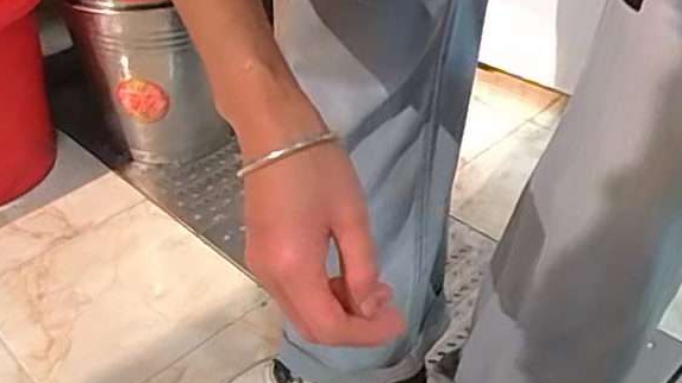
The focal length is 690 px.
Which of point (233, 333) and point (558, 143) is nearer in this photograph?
point (558, 143)

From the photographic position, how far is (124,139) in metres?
1.115

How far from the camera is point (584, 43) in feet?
3.514

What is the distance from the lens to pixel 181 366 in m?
0.806

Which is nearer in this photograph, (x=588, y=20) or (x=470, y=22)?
(x=470, y=22)

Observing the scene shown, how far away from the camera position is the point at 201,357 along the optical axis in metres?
0.818

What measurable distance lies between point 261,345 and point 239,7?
58.4cm

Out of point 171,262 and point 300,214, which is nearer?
point 300,214

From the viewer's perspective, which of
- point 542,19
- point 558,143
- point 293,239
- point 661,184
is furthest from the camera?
point 542,19

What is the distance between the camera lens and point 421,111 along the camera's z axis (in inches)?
23.78

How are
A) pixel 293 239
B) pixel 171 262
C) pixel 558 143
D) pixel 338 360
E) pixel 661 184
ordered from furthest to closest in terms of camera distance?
pixel 171 262, pixel 338 360, pixel 558 143, pixel 661 184, pixel 293 239

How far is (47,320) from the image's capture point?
2.777 ft

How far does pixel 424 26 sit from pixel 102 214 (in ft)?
2.139

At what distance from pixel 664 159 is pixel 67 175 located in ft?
3.057

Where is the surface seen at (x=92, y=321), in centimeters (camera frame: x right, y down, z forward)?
(-31.8, 16.6, 85.8)

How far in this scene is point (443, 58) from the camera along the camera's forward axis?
0.599 meters

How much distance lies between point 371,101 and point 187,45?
1.837ft

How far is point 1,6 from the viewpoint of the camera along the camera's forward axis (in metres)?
0.901

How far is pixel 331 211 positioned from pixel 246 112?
0.063 m

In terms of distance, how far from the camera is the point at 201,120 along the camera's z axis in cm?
114.8

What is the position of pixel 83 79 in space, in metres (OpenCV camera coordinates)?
(-0.471, -0.206, 1.225)

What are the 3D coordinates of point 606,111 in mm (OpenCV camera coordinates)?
(167, -51, 462)

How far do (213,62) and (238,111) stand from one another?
1.06 inches
